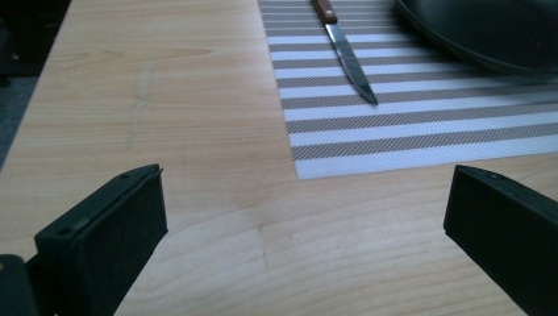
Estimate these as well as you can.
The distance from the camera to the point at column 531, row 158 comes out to 208 millimetres.
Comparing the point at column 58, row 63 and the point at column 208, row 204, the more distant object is the point at column 58, row 63.
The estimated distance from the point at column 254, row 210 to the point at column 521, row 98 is 249 millimetres.
